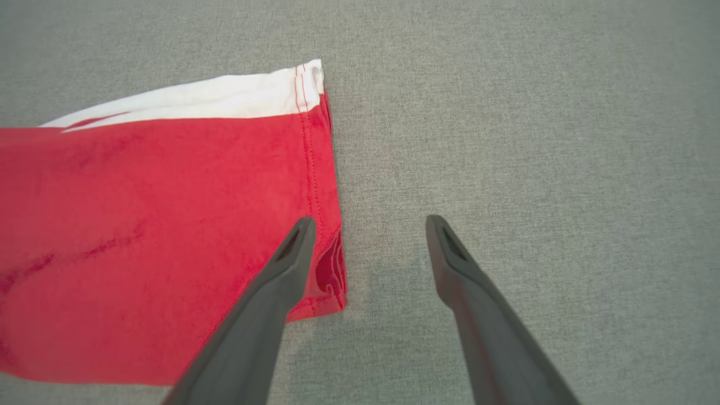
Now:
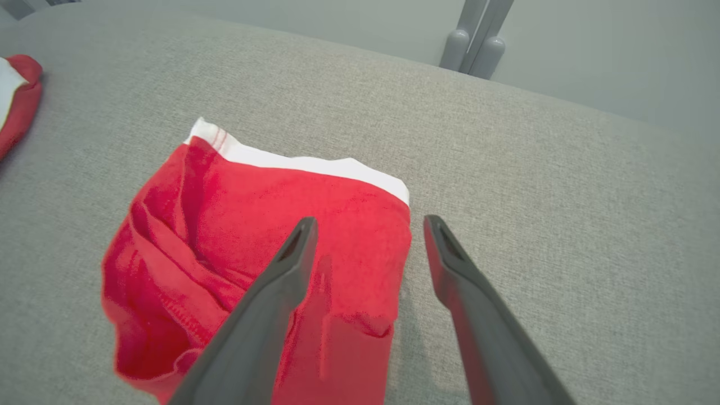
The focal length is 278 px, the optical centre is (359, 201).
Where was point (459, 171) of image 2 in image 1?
[243, 38]
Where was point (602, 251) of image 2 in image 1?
[405, 67]
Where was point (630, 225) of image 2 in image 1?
[436, 32]
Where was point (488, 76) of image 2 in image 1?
out of view
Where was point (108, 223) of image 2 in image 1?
out of view
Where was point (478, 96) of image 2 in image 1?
out of view
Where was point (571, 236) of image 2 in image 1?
[370, 62]
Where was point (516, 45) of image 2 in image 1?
out of view
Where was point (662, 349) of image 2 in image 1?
[483, 140]
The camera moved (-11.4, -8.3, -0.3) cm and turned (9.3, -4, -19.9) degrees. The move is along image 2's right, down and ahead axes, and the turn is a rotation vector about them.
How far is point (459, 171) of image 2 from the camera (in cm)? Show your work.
Match in image 1: (243, 38)
Lens distortion: small
Without the rotation = (243, 38) rotated by (-9.3, 4, 19.9) degrees = (322, 73)
Parallax in x = 322 - 459 = -137 px
Pixels from centre = 322 - 359 = -37 px
Depth = (focal length × move right - pixels from centre × move ahead) / parallax = (278 × (-11.4) - (-37) × (-0.3)) / (-137) = (-3169.2 - 11.1) / (-137) = -3180.3 / (-137) = 23.2 cm
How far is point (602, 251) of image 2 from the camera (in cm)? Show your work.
Match in image 1: (405, 67)
Lens distortion: small
Without the rotation = (405, 67) rotated by (-9.3, 4, 19.9) degrees = (456, 142)
Parallax in x = 456 - 602 = -146 px
Pixels from centre = 456 - 359 = 97 px
Depth = (focal length × move right - pixels from centre × move ahead) / parallax = (278 × (-11.4) - 97 × (-0.3)) / (-146) = (-3169.2 - (-29.1)) / (-146) = -3140.1 / (-146) = 21.5 cm
